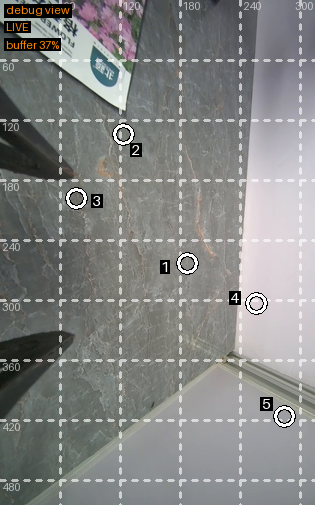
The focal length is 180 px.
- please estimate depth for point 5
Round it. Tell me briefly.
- Looks like 0.32 m.
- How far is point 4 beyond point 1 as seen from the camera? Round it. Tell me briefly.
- By about 0.08 m.
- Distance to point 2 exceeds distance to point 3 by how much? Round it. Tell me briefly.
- My estimate is 0.03 m.
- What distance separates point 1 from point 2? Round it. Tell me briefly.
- The distance is about 0.19 m.
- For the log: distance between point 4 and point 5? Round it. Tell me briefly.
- Best guess: 0.20 m.
